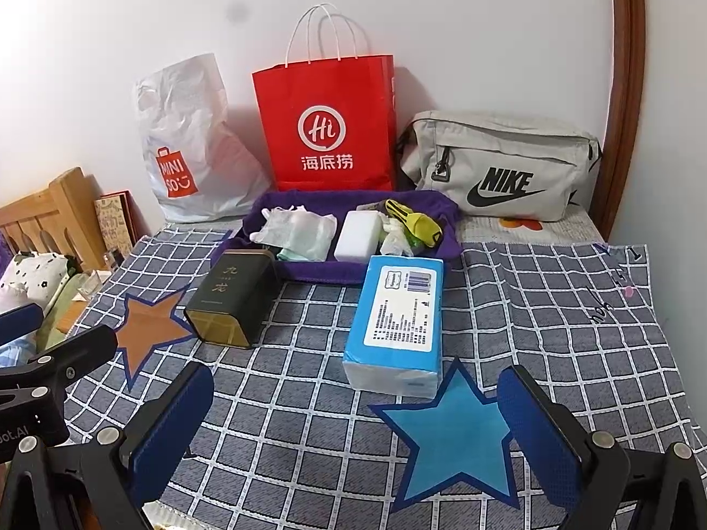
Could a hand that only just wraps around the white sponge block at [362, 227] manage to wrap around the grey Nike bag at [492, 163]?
no

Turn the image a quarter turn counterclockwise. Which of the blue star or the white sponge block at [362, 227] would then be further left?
the white sponge block

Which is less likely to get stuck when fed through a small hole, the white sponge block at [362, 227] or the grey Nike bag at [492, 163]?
the white sponge block

